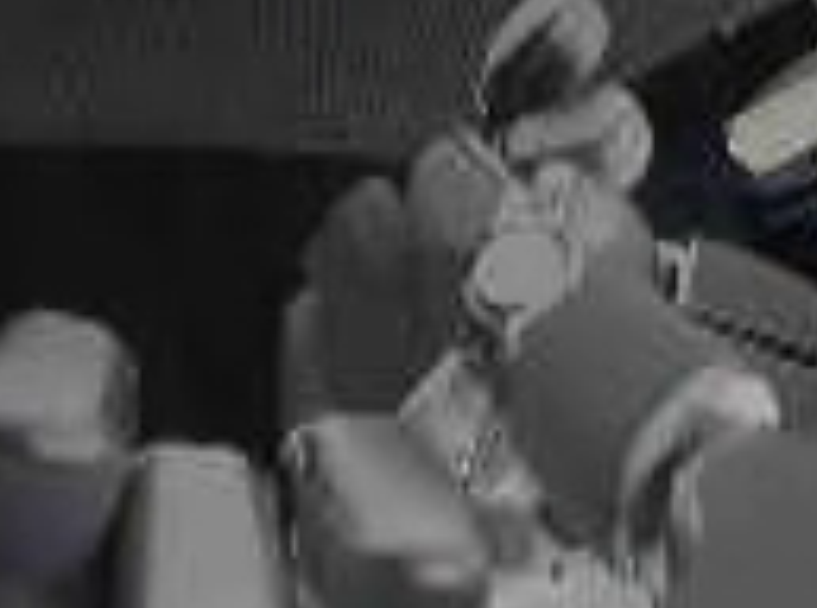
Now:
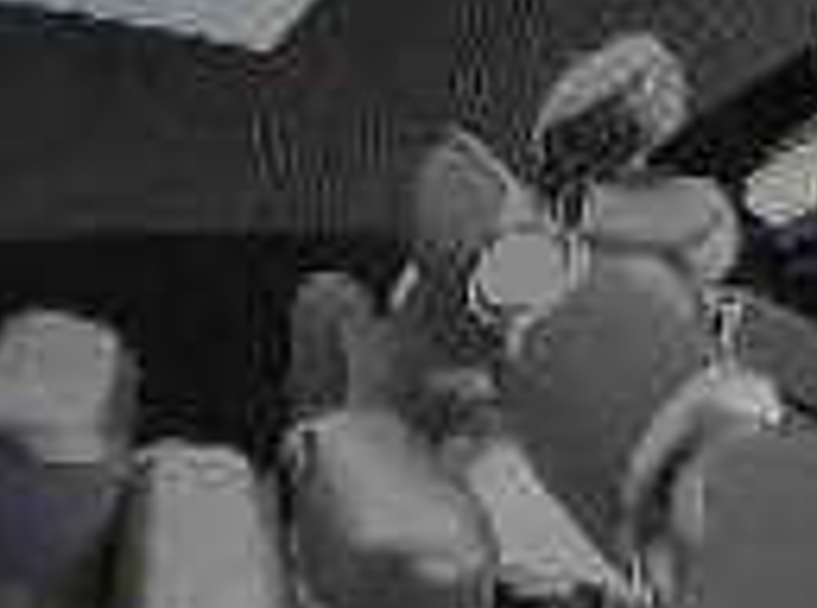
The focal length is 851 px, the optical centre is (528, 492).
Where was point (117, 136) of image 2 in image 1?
[109, 35]
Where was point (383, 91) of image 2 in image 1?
[373, 2]
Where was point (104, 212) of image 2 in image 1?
[94, 114]
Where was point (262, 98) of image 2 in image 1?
out of view
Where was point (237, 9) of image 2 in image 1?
out of view
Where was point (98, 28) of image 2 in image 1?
out of view
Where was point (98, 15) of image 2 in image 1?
out of view
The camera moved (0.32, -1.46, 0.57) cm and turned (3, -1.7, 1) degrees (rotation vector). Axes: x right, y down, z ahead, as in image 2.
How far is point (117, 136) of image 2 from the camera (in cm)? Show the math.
In image 1: (109, 35)
Lens distortion: too large to triangulate
Depth by eye ≈ 31.8 cm
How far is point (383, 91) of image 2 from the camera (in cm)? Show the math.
In image 1: (373, 2)
Lens distortion: too large to triangulate
Depth by eye ≈ 40.1 cm
